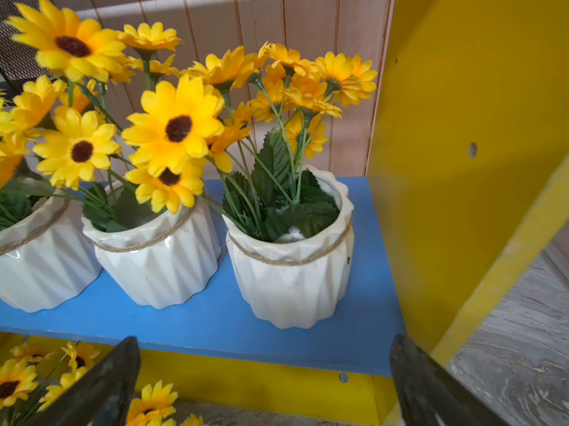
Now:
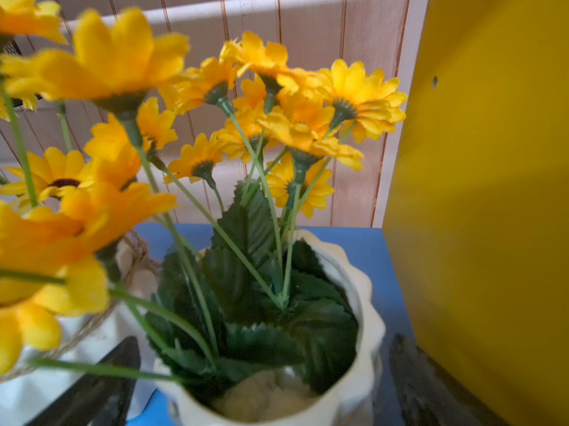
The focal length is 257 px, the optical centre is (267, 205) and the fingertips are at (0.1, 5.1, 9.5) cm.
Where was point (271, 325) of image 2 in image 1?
[292, 211]
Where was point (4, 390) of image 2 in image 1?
[138, 254]
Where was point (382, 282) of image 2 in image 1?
[365, 211]
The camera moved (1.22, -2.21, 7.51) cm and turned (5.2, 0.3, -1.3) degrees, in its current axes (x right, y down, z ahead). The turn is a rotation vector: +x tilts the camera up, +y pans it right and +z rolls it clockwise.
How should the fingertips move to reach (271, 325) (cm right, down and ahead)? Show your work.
Match in image 1: (292, 211)
Lens distortion: small
Without the rotation = (292, 211) rotated by (-5.2, -0.3, 1.3) degrees = (290, 235)
Shift in y = 235 - 325 = -90 px
Pixels from centre = 235 - 205 = 30 px
Depth = (focal length · move down - pixels from centre · move ahead) / shift = (257 · (-2.21) - 30 · 7.51) / (-90) = (-567.97 - 225.3) / (-90) = -793.27 / (-90) = 8.8 cm
Right of the camera ≈ 0.2 cm
Down from the camera ≈ 3.8 cm
Offset = (right, down, depth) - fingertips = (0.2, 3.8, 8.8) - (0.1, 5.1, 9.5) = (0.1, -1.3, -0.7) cm
Would the fingertips close on that exact spot? maybe
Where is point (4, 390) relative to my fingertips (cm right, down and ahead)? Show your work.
Match in image 1: (138, 254)
Lens distortion: small
Without the rotation = (138, 254) rotated by (-5.2, -0.3, 1.3) degrees = (132, 276)
Shift in x = 132 - 4 = 128 px
Pixels from centre = 132 - 267 = -135 px
Depth = (focal length · move right - pixels from centre · move ahead) / shift = (257 · 1.22 - (-135) · 7.51) / 128 = (313.54 - (-1013.85)) / 128 = 1327.39 / 128 = 10.4 cm
Right of the camera ≈ -10.6 cm
Down from the camera ≈ 7.1 cm
Offset = (right, down, depth) - fingertips = (-10.6, 7.1, 10.4) - (0.1, 5.1, 9.5) = (-10.7, 2.0, 0.9) cm
Would the fingertips close on that exact spot? no
